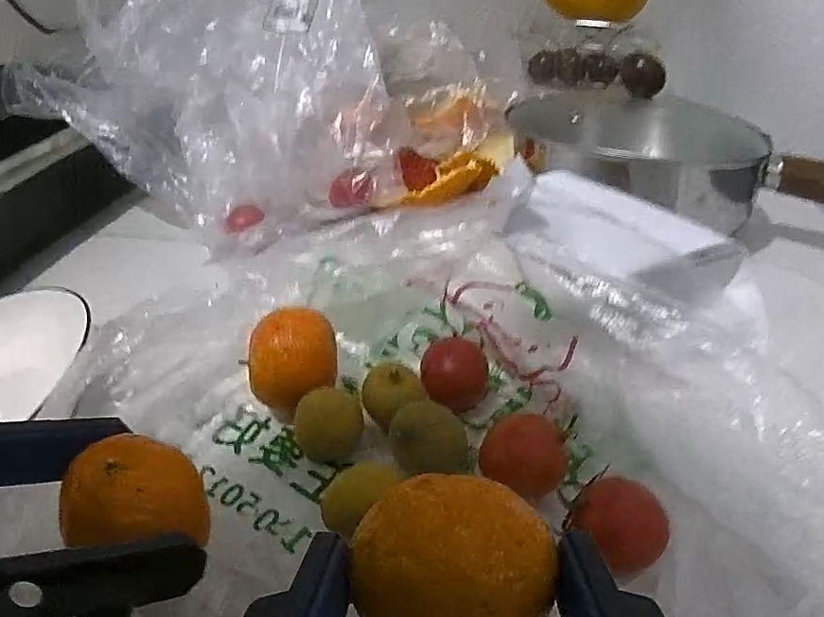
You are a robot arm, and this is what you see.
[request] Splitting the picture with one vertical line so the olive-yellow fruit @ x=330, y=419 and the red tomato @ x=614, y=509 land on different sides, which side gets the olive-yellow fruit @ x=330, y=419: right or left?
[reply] left
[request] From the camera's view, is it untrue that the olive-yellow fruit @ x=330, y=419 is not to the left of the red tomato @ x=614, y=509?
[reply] yes
